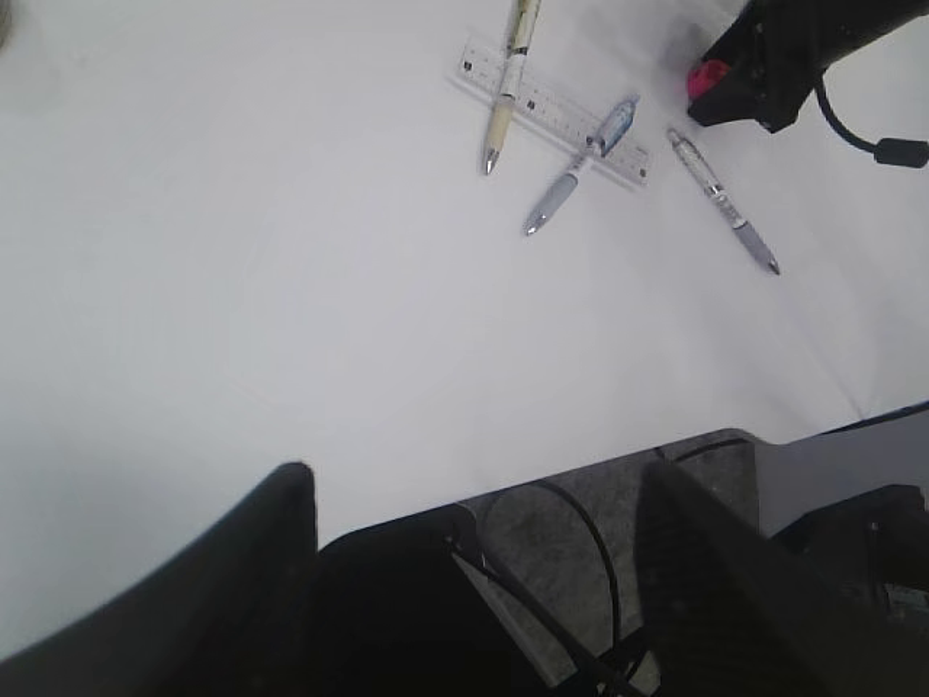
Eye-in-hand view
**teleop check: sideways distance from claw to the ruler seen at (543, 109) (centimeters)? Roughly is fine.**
5 cm right

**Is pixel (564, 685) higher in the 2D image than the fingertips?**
no

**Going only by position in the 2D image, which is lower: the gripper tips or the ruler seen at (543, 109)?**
the gripper tips

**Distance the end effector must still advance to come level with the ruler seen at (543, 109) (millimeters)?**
~419 mm

